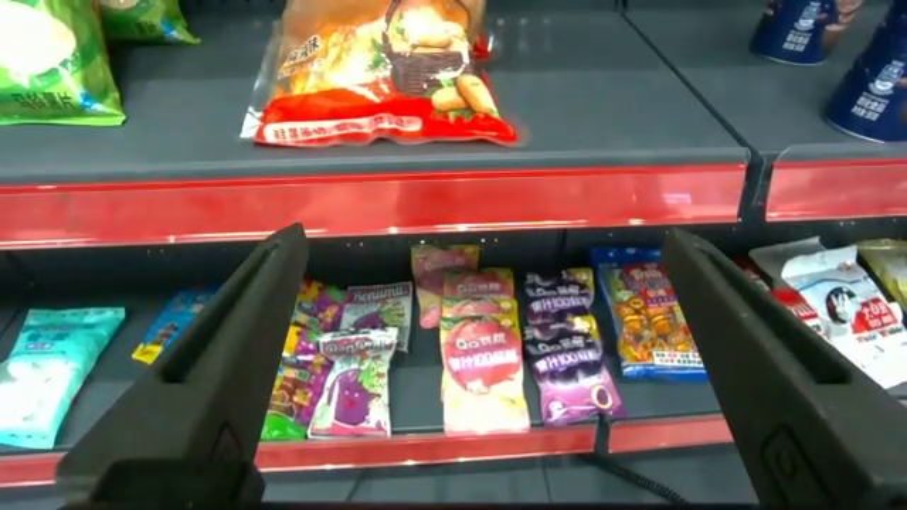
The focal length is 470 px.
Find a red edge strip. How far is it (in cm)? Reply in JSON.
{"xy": [414, 203], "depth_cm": 30.0}
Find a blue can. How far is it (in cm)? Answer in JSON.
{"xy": [801, 27], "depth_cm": 40.2}
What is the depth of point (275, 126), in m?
0.31
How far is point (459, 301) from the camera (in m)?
0.71
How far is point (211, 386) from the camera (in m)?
0.08
